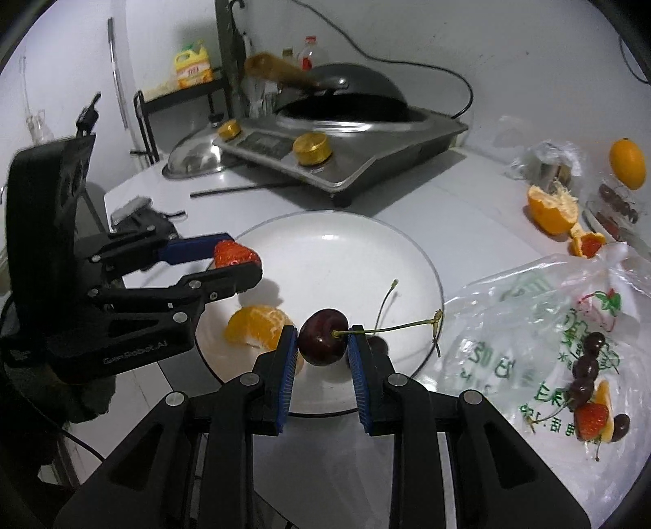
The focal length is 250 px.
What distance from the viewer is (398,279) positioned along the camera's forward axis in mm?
198

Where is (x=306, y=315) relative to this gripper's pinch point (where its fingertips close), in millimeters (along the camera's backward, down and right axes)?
(-60, 1, -13)

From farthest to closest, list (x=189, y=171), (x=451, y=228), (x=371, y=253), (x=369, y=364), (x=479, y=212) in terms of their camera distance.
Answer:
(x=189, y=171), (x=479, y=212), (x=451, y=228), (x=371, y=253), (x=369, y=364)

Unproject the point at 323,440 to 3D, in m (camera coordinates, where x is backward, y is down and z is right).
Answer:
(-0.128, 0.107, 0.000)

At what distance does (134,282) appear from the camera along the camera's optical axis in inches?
9.22

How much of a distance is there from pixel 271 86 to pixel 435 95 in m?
0.646

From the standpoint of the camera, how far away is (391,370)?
87 mm

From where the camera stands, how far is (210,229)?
0.968 feet

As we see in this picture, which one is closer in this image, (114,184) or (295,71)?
(295,71)

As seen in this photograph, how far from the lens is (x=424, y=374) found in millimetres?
150

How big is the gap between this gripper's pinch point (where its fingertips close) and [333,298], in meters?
0.073

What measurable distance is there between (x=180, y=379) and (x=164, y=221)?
201 mm

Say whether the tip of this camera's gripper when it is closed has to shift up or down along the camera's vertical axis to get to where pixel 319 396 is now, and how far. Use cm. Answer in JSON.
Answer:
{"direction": "down", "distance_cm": 4.2}

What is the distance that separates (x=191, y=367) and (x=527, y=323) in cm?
27.3

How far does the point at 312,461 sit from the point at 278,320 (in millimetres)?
95

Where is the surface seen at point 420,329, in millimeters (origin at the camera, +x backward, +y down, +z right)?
(-154, 42, 65)

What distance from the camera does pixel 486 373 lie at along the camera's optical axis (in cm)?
14.5

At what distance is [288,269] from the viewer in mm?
224

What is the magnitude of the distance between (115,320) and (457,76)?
688 millimetres

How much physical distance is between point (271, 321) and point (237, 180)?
0.321 m

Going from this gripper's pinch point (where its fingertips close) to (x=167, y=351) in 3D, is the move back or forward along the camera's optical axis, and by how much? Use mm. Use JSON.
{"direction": "back", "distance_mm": 36}

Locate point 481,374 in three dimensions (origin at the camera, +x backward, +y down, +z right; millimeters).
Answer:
(-145, 80, 118)

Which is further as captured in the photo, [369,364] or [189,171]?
[189,171]

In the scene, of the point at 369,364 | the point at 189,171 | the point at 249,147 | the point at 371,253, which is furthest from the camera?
the point at 189,171

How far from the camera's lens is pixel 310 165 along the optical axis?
246 mm

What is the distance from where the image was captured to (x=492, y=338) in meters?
0.160

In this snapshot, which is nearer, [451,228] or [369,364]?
[369,364]
